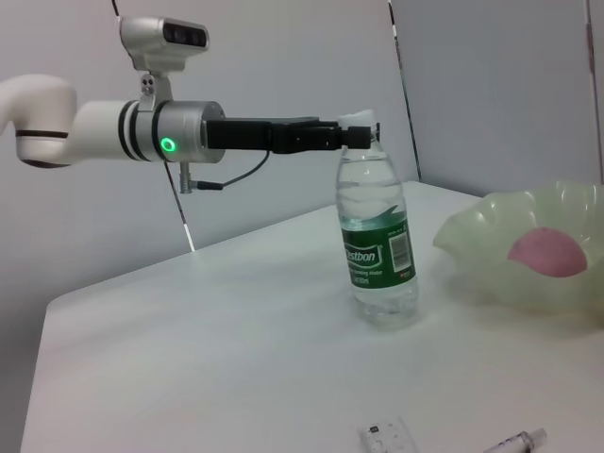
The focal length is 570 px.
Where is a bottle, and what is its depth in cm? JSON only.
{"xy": [370, 200], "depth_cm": 48.3}
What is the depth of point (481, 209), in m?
0.60
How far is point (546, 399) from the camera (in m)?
0.38
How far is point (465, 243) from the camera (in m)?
0.56
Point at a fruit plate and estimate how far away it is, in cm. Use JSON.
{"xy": [478, 236], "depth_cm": 58.1}
